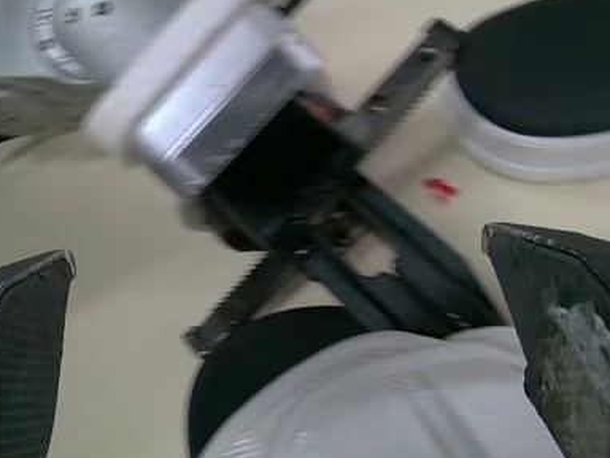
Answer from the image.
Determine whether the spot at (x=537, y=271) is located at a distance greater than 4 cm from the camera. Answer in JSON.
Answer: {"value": true}
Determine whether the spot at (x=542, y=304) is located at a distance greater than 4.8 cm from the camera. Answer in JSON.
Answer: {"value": true}
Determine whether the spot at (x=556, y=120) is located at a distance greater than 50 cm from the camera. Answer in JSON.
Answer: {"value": false}
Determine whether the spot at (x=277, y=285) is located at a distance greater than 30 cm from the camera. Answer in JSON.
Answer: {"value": false}
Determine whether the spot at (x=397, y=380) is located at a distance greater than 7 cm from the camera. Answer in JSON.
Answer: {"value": true}
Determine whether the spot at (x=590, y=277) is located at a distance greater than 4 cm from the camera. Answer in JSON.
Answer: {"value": true}
